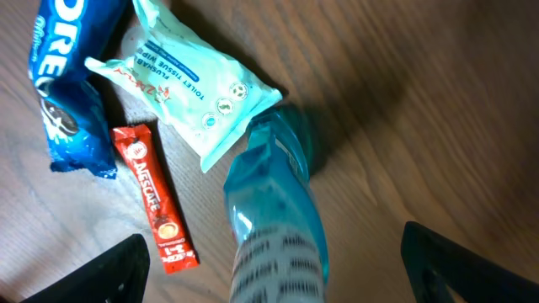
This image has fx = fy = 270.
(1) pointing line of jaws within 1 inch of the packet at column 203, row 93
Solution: No
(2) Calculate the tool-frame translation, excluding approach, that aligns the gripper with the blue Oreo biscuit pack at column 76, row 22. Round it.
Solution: Move the gripper 5 inches to the left and 3 inches up.
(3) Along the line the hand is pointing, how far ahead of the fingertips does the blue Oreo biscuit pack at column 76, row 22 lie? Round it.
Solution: About 5 inches.
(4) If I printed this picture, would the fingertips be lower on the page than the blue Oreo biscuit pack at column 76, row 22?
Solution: Yes.
